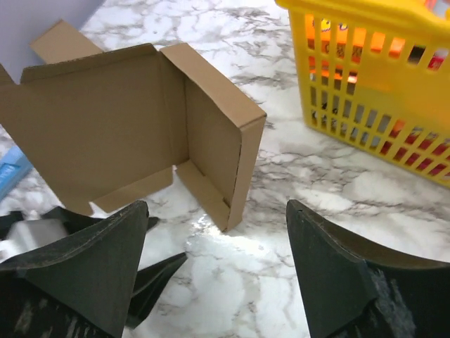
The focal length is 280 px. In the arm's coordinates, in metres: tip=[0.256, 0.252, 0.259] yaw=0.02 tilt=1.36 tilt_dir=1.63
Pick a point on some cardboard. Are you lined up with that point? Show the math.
Cardboard: at (103, 122)
Where the gripper would land, going straight down: (255, 270)
Gap right in the picture ≈ -0.148 m
Gap up in the picture ≈ 0.141 m
Picture right, in the arm's axes = (cos(yaw), sin(yaw)) = (cos(0.02), sin(0.02)) = (1.000, 0.020)
Picture up, in the arm's axes = (-sin(yaw), cos(yaw)) = (-0.020, 1.000)
Move = gap right × picture right + gap up × picture up = -0.148 × (1.000, 0.020) + 0.141 × (-0.020, 1.000) = (-0.151, 0.138) m
Target = tip + move = (0.256, 0.252) + (-0.151, 0.138) = (0.105, 0.390) m
Length of the move = √((-0.151)² + 0.138²) = 0.205 m
Lined up (within 0.02 m)? 0.205 ≥ 0.02, so no
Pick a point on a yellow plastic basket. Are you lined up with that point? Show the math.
Yellow plastic basket: at (374, 88)
Where the gripper would land, going straight down: (255, 270)
Gap right in the picture ≈ 0.143 m
Gap up in the picture ≈ 0.147 m
Picture right, in the arm's axes = (cos(yaw), sin(yaw)) = (cos(0.02), sin(0.02)) = (1.000, 0.020)
Picture up, in the arm's axes = (-sin(yaw), cos(yaw)) = (-0.020, 1.000)
Move = gap right × picture right + gap up × picture up = 0.143 × (1.000, 0.020) + 0.147 × (-0.020, 1.000) = (0.140, 0.150) m
Target = tip + move = (0.256, 0.252) + (0.140, 0.150) = (0.396, 0.402) m
Length of the move = √(0.140² + 0.150²) = 0.205 m
Lined up (within 0.02 m)? 0.205 ≥ 0.02, so no
